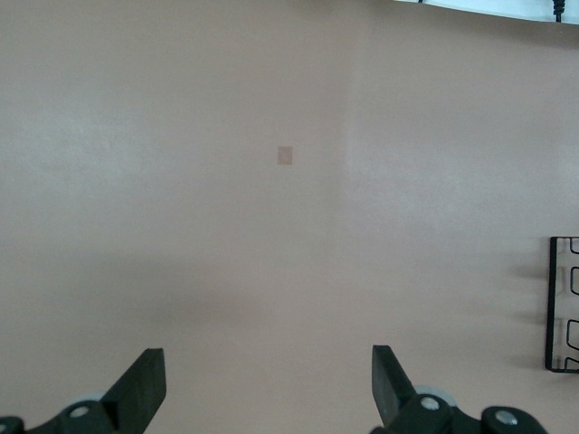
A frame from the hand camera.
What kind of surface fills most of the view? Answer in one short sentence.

It is a plain, smooth beige surface with a slight sheen.

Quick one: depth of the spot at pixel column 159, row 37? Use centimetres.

57.6

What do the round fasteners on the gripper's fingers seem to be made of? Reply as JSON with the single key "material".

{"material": "metal"}

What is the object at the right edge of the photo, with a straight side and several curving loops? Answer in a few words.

A black wire rack

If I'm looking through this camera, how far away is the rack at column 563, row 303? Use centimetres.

58.2

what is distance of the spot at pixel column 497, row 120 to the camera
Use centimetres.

58.4

